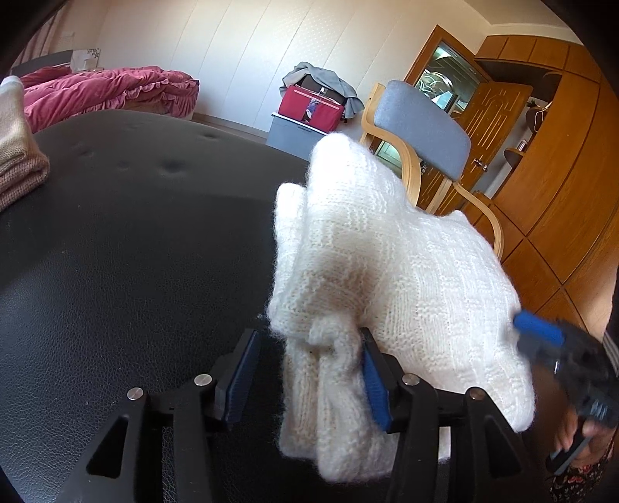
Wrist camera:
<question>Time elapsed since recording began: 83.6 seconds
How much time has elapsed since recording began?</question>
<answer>83.6 seconds</answer>
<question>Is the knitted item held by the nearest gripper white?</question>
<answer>Yes, it is white.</answer>
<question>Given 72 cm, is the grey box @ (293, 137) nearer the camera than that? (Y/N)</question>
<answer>N</answer>
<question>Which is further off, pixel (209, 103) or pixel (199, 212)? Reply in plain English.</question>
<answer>Comparing how far pixel (209, 103) and pixel (199, 212) are from the camera, the farther is pixel (209, 103).</answer>
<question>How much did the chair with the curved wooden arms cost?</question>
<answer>The photo can't show what the chair cost, so I can't tell.</answer>
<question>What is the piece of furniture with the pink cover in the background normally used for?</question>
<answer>It is normally used for sleeping or resting on.</answer>
